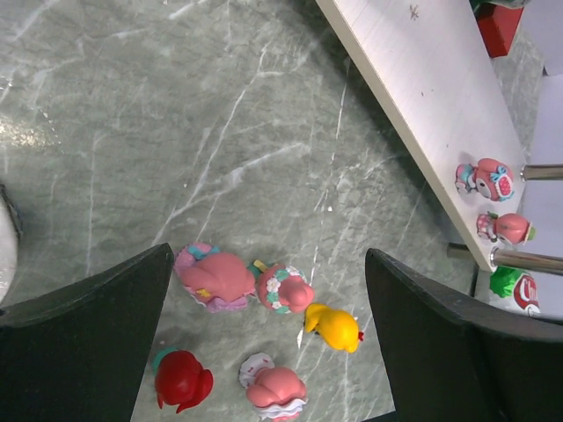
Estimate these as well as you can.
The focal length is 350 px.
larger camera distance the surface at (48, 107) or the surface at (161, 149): The surface at (161, 149)
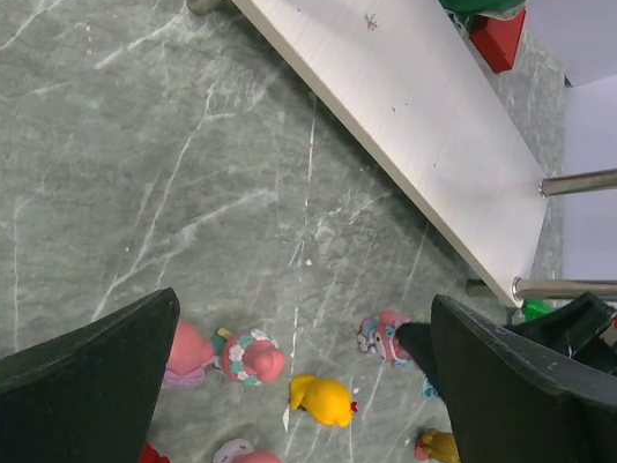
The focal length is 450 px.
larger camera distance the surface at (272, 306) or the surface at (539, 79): The surface at (539, 79)
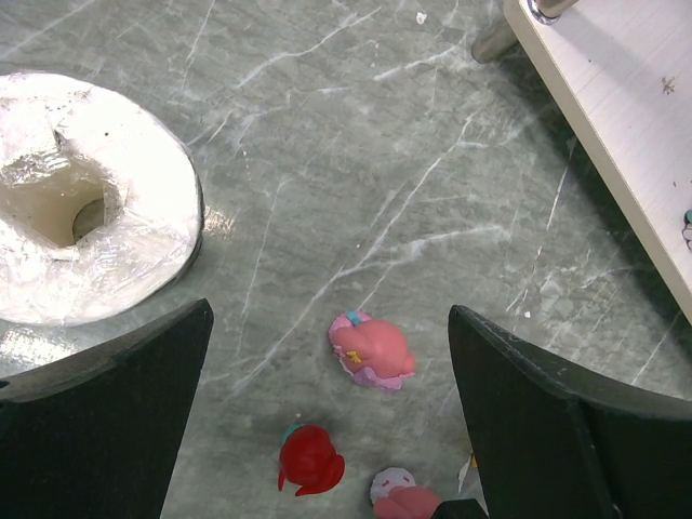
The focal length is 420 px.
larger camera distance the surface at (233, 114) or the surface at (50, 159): The surface at (233, 114)
